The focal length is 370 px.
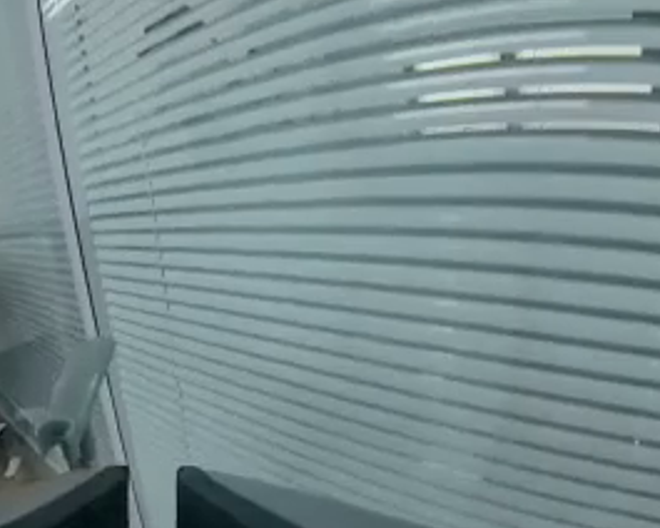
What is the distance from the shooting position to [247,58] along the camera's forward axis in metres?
0.294

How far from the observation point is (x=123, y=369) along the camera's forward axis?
46.7cm

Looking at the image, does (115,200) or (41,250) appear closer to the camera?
(115,200)

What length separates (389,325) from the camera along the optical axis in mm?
311

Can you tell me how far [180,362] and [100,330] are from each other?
0.158m

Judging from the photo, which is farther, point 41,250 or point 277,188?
point 41,250

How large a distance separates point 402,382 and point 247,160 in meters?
0.225

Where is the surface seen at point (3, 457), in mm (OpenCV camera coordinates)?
(-866, 562, 692)

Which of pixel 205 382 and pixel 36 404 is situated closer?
pixel 205 382

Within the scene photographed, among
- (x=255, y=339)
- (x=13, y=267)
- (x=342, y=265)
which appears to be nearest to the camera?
(x=342, y=265)

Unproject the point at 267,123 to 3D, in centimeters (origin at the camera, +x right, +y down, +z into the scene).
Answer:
(-4.5, -11.6, 30.5)

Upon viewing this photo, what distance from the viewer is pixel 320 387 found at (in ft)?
1.140

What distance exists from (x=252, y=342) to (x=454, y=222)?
210 millimetres

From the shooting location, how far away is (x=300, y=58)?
28.1 cm

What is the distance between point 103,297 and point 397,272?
37.8 cm

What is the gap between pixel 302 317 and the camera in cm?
33.8

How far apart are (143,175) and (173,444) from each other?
36.7cm

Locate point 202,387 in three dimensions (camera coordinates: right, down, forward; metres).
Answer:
(-0.140, 0.145, 0.408)

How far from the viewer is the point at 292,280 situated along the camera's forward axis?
1.093ft

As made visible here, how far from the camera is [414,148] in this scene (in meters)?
0.273

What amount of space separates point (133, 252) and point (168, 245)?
64mm

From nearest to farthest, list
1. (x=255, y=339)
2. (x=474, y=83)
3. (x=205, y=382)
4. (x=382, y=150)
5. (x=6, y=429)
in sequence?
(x=474, y=83), (x=382, y=150), (x=255, y=339), (x=205, y=382), (x=6, y=429)

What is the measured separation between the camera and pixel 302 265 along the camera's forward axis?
326mm
